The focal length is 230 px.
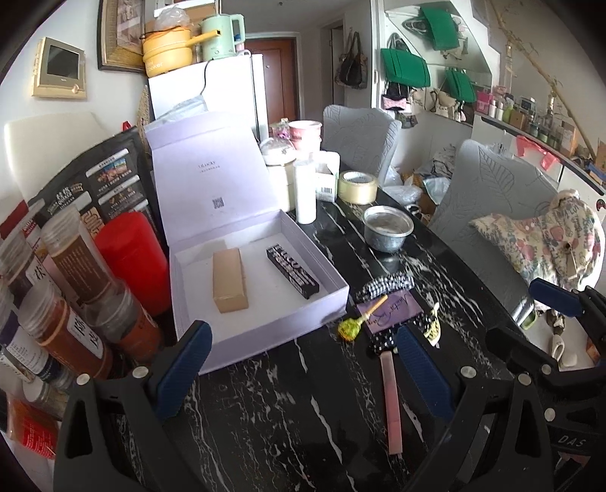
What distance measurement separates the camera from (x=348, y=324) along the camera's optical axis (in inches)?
11.14

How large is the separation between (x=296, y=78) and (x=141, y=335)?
401.9 cm

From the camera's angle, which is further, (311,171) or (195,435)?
(311,171)

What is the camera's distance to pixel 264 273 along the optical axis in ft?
1.26

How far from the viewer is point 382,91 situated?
1511 mm

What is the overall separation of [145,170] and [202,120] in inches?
6.30

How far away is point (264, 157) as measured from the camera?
44.0cm

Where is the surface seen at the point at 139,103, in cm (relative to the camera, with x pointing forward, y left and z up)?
(39.7, 42.5, 40.1)

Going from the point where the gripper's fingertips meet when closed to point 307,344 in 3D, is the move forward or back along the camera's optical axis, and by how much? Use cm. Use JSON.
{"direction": "forward", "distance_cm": 16.0}

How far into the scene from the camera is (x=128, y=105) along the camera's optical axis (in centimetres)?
57.4

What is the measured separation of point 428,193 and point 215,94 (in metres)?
1.64

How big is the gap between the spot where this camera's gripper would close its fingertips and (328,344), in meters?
0.18

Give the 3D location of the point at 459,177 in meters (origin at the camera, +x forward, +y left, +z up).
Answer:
(0.511, -0.440, 0.219)

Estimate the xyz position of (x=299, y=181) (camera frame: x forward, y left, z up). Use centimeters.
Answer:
(43.5, 0.6, 14.5)

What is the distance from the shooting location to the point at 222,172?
1.348ft

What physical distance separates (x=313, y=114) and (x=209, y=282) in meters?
3.44

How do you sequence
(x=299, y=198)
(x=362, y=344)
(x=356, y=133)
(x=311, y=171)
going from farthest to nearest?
(x=356, y=133) → (x=299, y=198) → (x=311, y=171) → (x=362, y=344)

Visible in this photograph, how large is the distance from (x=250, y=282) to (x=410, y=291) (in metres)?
0.26

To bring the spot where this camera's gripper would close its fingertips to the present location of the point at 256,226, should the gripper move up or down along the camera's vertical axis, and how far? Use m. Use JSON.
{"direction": "up", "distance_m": 0.091}

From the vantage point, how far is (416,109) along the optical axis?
1637mm

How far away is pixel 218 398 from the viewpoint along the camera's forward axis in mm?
233

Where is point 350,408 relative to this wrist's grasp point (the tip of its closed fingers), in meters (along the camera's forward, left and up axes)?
(0.092, -0.056, -0.141)

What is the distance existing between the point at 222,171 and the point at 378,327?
1.262ft

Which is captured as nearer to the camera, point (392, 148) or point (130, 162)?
point (130, 162)

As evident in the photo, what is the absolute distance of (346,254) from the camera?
1.377 feet

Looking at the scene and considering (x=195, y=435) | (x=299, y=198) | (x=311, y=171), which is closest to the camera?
(x=195, y=435)

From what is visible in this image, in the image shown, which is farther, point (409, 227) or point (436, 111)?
point (436, 111)
